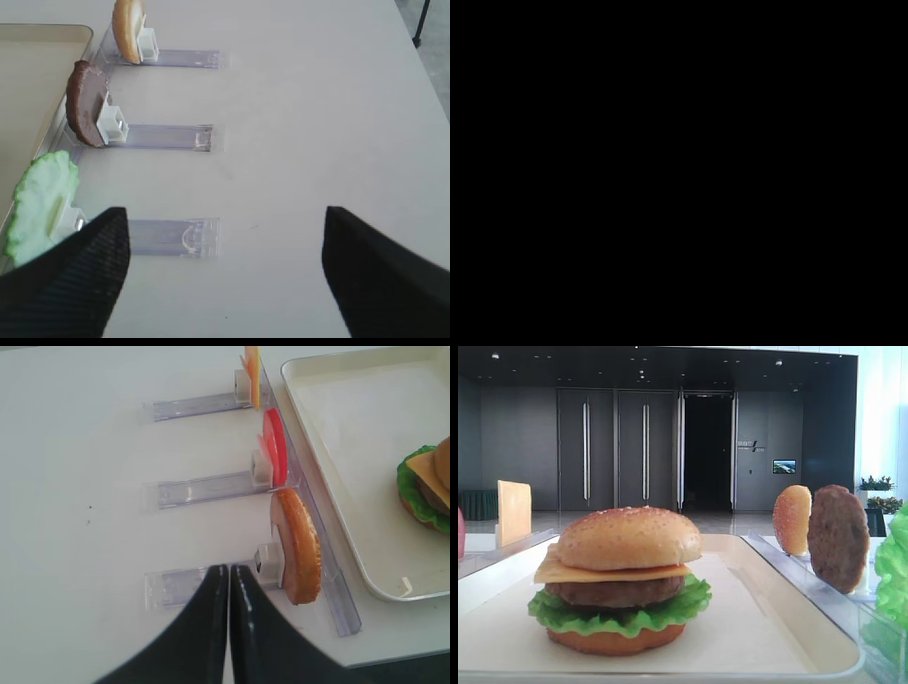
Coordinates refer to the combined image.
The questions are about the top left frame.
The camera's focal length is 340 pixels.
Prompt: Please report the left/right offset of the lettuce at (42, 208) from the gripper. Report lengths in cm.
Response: Left 14.4 cm

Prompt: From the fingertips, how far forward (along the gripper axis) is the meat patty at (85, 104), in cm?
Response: ~23.9 cm

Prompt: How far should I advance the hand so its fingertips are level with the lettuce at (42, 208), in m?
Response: ~0.134 m

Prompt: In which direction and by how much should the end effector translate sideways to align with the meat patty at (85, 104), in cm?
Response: Left 14.0 cm

